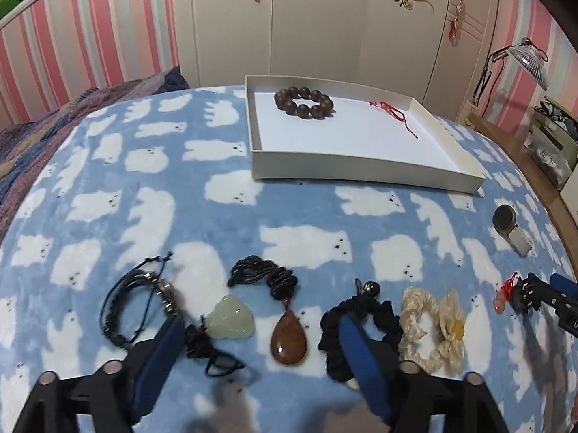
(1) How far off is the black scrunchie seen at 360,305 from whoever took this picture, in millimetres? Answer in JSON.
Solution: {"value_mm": 164}
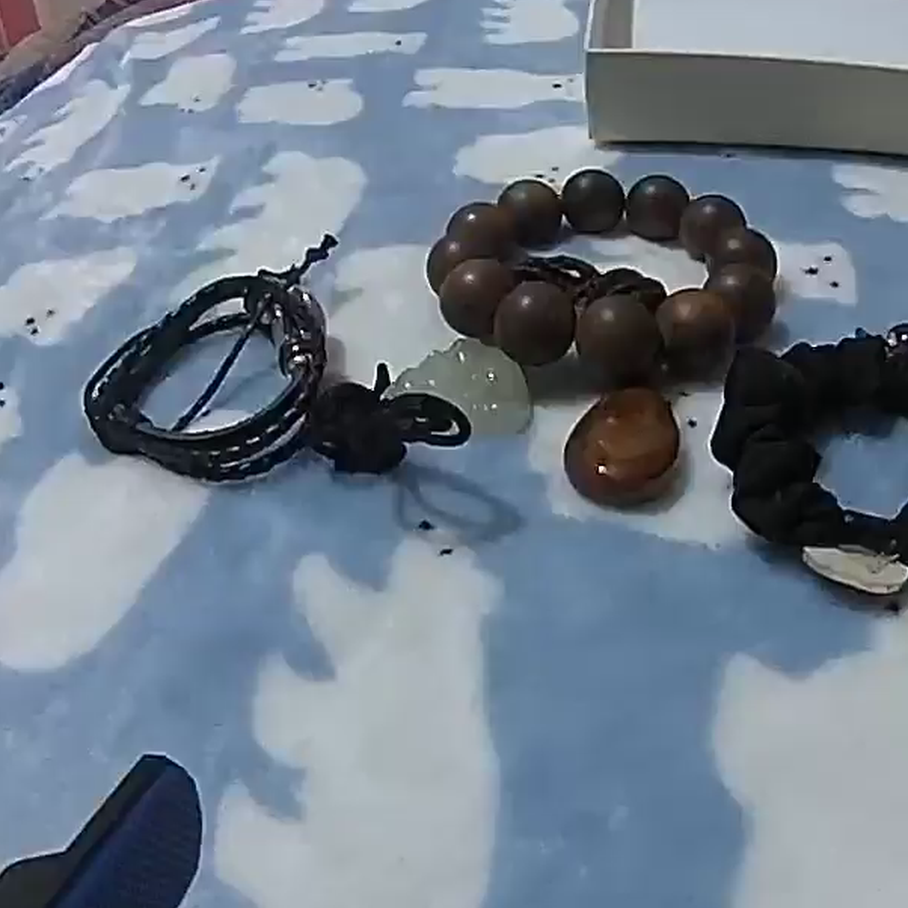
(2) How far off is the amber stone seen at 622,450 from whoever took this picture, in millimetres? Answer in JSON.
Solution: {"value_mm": 192}
